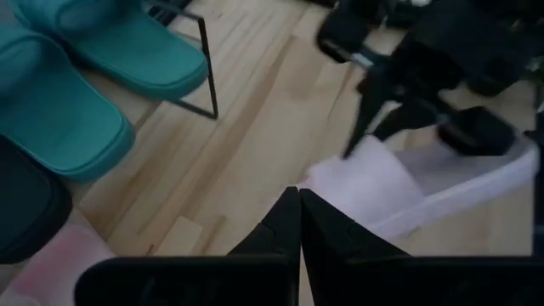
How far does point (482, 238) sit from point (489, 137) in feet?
0.807

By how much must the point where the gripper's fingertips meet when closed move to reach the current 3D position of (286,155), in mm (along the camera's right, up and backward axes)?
(11, 20, -335)

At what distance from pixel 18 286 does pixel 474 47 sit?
0.549 metres

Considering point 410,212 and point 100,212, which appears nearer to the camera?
point 410,212

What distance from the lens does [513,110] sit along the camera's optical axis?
0.499 metres

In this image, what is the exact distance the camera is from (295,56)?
546mm

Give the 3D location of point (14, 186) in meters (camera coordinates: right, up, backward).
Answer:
(-0.211, -0.025, -0.221)

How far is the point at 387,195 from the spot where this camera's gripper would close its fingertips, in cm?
15.2

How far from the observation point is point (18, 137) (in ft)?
0.796

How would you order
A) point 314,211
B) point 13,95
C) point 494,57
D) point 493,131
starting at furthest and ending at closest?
point 13,95
point 493,131
point 494,57
point 314,211

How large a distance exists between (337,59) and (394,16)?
1.318 feet

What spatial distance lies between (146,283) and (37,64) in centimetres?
33.3

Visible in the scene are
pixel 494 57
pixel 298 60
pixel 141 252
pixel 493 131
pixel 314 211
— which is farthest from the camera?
pixel 298 60

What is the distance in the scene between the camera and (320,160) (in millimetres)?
442

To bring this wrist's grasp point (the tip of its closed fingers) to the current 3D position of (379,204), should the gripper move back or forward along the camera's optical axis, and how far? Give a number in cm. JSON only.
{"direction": "forward", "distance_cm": 12.6}

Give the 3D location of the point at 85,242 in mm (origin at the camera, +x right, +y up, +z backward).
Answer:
(-260, -120, -375)

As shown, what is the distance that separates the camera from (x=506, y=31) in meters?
0.182

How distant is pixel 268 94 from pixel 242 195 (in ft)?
0.642

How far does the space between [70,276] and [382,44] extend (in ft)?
2.174

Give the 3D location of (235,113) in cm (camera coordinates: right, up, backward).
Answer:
(-6.8, 7.4, -47.9)

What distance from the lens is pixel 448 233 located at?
15.48 inches

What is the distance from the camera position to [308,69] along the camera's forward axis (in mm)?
531

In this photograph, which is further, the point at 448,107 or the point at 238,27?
the point at 238,27

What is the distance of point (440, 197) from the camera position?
23.3 centimetres

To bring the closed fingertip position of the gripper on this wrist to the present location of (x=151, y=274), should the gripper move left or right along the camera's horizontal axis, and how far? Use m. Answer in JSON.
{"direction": "left", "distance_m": 0.026}

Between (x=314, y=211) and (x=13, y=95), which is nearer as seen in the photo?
(x=314, y=211)

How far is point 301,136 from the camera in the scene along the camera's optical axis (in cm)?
46.2
